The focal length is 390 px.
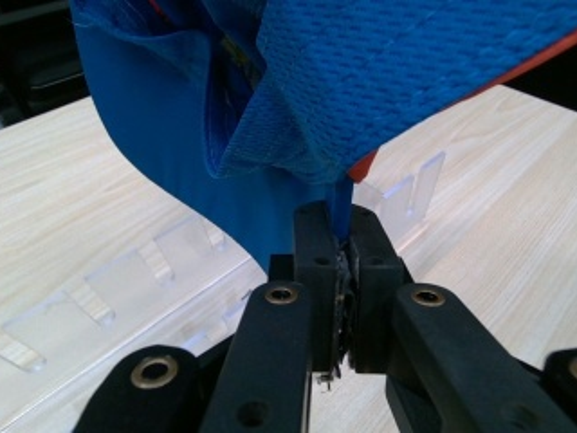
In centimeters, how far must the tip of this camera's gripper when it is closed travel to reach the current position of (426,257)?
19.0

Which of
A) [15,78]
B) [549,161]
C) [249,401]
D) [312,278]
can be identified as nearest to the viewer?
[249,401]

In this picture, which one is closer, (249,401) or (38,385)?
(249,401)

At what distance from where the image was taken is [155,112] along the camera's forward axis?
0.563 ft

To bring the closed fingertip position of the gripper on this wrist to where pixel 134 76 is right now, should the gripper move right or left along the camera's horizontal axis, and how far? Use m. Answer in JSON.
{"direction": "left", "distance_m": 0.077}

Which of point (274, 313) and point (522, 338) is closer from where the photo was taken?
point (274, 313)

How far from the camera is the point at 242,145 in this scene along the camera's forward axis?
0.343 feet

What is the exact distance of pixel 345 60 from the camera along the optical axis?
66 millimetres

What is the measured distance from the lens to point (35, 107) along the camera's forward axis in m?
0.960

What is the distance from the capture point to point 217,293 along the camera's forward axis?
0.259 meters

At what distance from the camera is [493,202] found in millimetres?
317

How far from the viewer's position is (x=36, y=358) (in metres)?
0.235

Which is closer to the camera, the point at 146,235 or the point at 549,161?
the point at 146,235

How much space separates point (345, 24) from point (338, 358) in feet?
0.219

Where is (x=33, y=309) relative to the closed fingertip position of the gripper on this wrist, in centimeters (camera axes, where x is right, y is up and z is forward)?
(-13.2, -3.7, 7.1)

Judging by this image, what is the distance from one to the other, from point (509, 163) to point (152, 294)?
1.058ft

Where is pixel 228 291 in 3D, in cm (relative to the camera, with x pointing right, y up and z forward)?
(-4.0, -5.0, 26.1)

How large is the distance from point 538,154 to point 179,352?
0.400 meters

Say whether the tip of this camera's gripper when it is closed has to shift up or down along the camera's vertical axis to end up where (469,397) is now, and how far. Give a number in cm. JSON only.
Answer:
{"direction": "down", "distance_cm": 1.7}

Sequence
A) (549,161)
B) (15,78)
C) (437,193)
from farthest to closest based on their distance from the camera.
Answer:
1. (15,78)
2. (549,161)
3. (437,193)

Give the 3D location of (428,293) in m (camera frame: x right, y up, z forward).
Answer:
(0.027, -0.015, 0.075)

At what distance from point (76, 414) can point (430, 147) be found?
344mm

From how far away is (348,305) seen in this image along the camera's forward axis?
86 mm

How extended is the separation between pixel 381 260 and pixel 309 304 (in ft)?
0.068

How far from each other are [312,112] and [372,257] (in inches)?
1.29

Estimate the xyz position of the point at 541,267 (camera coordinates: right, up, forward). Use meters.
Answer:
(0.179, -0.036, 0.270)

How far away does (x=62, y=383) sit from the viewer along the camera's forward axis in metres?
0.220
